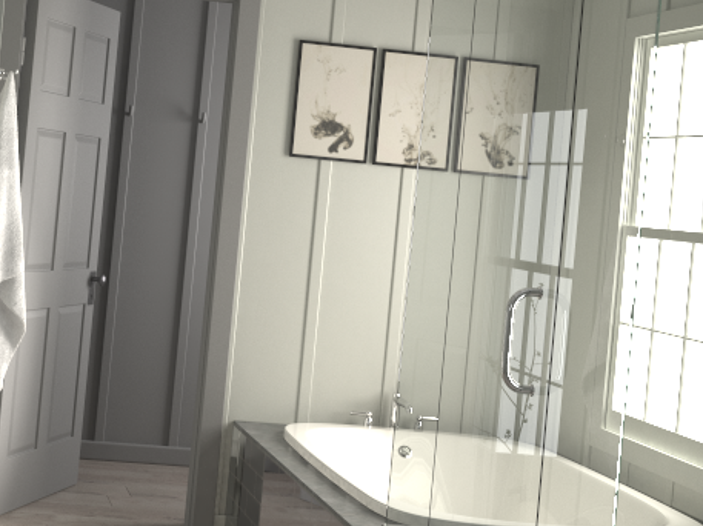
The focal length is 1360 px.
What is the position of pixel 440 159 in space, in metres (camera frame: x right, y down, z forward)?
(0.23, -0.27, 3.61)

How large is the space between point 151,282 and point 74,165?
1.12 metres

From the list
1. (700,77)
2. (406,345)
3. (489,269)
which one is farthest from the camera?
(406,345)

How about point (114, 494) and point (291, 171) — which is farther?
point (114, 494)

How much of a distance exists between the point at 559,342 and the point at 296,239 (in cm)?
261

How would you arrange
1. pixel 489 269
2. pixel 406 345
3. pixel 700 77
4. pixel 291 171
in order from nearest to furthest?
pixel 700 77 < pixel 489 269 < pixel 406 345 < pixel 291 171

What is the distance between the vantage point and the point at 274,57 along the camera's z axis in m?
5.35

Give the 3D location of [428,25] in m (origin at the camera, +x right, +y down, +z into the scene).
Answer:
(0.30, -0.95, 5.52)

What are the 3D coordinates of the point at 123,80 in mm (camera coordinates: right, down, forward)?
(-1085, -878, 6472)

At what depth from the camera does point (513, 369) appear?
10.2 ft

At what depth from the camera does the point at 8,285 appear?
426cm

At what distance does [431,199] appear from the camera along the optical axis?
144 inches

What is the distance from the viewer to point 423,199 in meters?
3.71

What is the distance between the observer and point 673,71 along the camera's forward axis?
8.62 ft

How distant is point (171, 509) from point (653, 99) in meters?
3.66

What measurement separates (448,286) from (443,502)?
20.5 inches

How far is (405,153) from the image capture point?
5.51 metres

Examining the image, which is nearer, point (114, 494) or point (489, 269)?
point (489, 269)

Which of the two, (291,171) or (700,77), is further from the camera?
(291,171)

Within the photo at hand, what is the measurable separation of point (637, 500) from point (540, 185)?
714 millimetres

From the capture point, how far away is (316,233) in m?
5.43

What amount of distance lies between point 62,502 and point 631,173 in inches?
142

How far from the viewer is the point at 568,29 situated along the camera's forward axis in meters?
2.96
